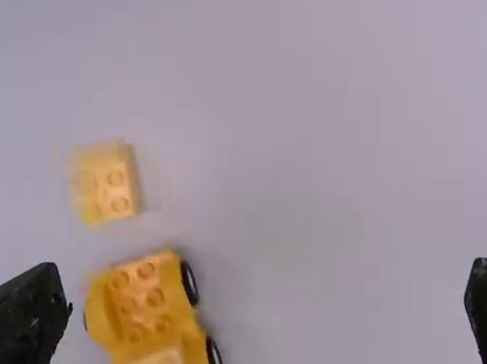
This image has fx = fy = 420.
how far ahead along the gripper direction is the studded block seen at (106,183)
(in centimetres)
about 13.4 centimetres
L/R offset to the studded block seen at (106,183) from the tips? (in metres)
left 0.093 metres
